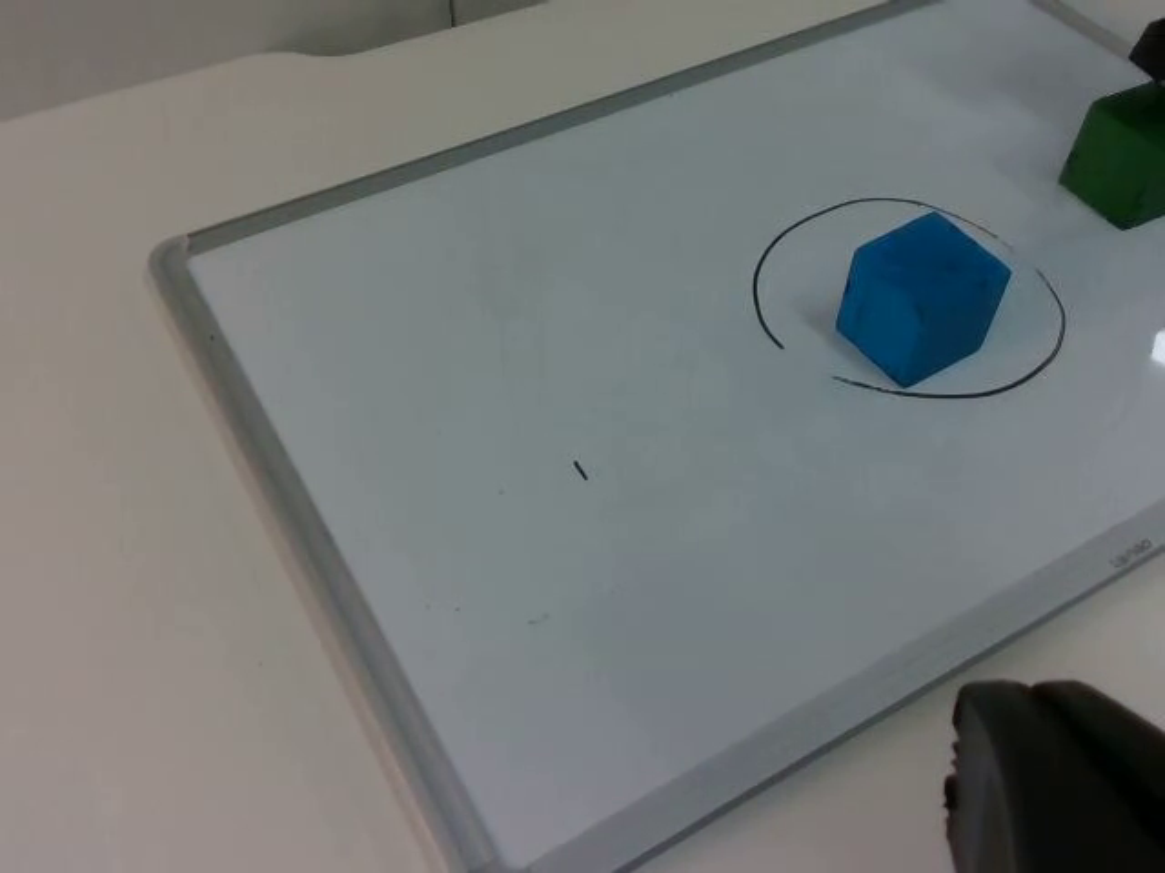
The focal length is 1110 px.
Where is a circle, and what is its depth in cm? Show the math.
Pixel: (803, 268)
Opposite edges: (757, 268), (1065, 330)
Span in the image = sqrt((1065 - 757)^2 + (330 - 268)^2) = 314 px
Physical span ≈ 14.9 cm
Distance = focal length * physical span / span in the image = 1110 * 14.9 / 314 = 52.7 cm
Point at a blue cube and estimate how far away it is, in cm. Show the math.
Pixel: (923, 290)
Opposite edges: (868, 355), (972, 238)
Span in the image = sqrt((972 - 868)^2 + (355 - 238)^2) = 157 px
Physical span ≈ 6.7 cm
Distance = focal length * physical span / span in the image = 1110 * 6.7 / 157 = 47.4 cm
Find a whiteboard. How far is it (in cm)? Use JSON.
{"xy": [638, 555], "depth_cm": 45.3}
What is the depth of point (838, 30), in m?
0.71
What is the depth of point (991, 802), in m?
0.10
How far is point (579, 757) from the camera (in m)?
0.40
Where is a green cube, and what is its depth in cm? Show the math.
Pixel: (1114, 171)
Opposite edges: (1112, 97), (1112, 222)
Span in the image = 222 - 97 = 125 px
Physical span ≈ 6.3 cm
Distance = focal length * physical span / span in the image = 1110 * 6.3 / 125 = 55.9 cm
